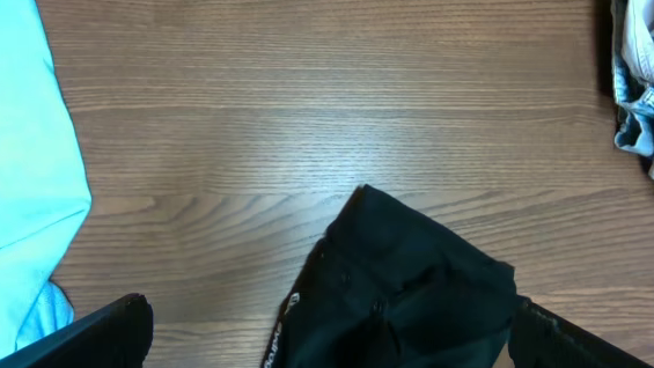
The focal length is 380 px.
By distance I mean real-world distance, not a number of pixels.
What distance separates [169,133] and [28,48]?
14.9 cm

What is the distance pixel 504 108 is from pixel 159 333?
444mm

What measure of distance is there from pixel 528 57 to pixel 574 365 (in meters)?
0.464

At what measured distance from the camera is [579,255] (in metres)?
0.442

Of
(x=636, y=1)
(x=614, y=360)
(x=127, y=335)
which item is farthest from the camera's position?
(x=636, y=1)

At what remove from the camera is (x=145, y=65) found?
1.233ft

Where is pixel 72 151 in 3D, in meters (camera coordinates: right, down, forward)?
(-0.241, -0.031, 0.357)

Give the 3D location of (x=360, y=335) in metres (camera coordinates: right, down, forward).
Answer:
(0.033, 0.148, 0.368)

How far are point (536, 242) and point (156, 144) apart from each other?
43.1 cm

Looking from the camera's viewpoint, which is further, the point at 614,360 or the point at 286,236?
the point at 286,236

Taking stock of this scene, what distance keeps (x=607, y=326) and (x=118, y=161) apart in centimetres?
57.9

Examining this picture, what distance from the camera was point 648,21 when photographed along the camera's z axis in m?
0.411

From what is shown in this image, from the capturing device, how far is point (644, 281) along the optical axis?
1.491 feet

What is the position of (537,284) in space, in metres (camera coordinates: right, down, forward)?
(0.245, 0.117, 0.431)

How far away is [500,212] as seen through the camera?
1.405ft

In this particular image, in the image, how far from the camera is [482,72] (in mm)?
435

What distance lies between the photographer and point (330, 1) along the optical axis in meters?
0.411

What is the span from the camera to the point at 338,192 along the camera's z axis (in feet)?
1.310

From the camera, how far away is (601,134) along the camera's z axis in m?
0.456

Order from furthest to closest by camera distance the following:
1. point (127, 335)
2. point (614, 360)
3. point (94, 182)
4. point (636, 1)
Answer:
point (636, 1)
point (94, 182)
point (127, 335)
point (614, 360)

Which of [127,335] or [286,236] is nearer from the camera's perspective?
[127,335]

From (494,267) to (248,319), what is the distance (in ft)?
0.882
